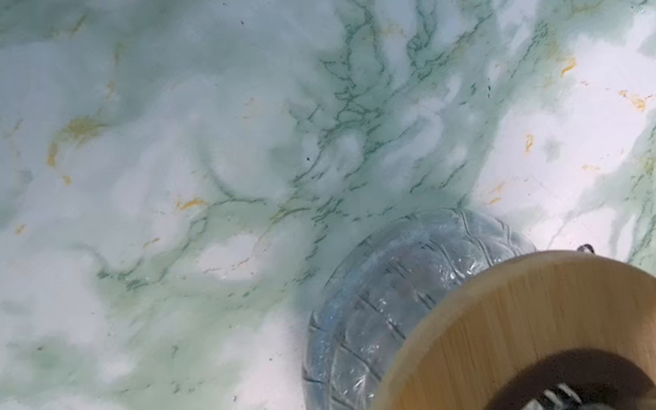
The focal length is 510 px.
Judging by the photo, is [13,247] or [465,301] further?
[13,247]

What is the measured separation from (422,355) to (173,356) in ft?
0.426

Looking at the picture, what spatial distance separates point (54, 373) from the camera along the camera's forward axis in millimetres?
211

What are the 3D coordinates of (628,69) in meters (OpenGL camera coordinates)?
(0.142, 0.060, -0.217)

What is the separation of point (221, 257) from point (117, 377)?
0.053m

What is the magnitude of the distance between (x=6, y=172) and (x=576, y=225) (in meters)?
0.221

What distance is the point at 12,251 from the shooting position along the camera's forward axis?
206mm

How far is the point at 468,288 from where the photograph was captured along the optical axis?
11.2cm

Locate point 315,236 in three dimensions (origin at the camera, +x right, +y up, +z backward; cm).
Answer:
(-0.2, -1.1, -21.3)

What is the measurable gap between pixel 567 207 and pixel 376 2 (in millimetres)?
120

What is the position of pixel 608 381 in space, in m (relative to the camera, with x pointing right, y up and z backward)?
(0.067, -0.040, -0.112)

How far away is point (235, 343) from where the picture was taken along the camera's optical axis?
0.214 m

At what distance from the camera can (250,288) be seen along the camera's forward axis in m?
0.213

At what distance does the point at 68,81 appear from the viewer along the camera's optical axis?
0.664ft

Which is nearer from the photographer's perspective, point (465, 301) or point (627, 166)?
point (465, 301)

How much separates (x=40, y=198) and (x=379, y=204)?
117 millimetres

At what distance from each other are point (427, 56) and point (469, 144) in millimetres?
39

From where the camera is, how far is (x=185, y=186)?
0.208 metres

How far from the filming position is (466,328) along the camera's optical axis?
10.9cm

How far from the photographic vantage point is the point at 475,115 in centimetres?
21.3

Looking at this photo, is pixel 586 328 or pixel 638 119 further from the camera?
pixel 638 119
